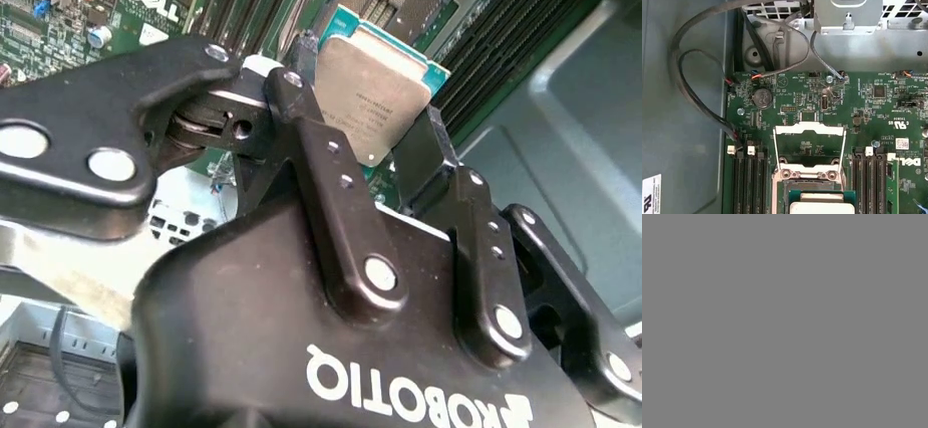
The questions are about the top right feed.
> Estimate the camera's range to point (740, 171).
9.0in
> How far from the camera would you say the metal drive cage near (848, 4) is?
6.3in
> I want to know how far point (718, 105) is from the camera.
9.1in
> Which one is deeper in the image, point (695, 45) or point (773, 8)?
Point (773, 8)
